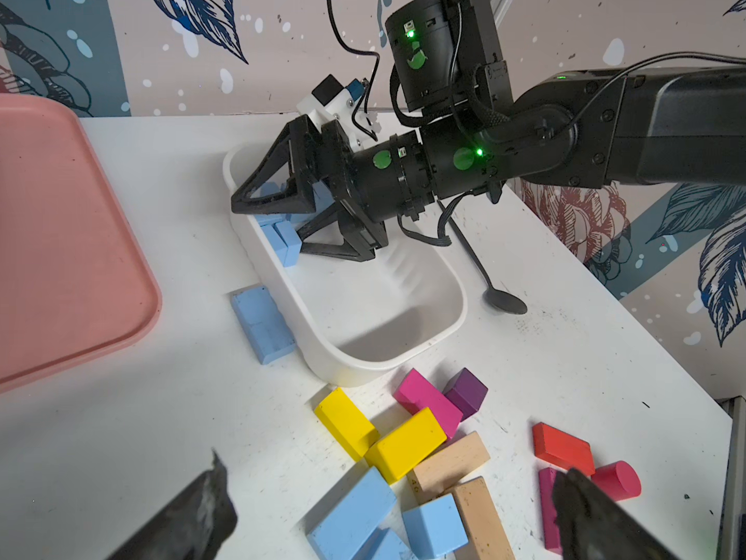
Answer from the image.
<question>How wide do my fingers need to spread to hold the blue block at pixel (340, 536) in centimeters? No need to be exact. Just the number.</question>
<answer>3</answer>
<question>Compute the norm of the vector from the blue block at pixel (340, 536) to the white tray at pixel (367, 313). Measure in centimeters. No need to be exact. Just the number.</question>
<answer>18</answer>
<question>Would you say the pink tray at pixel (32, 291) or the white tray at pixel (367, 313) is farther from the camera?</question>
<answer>white tray</answer>
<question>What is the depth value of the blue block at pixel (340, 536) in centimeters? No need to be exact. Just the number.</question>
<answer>23</answer>
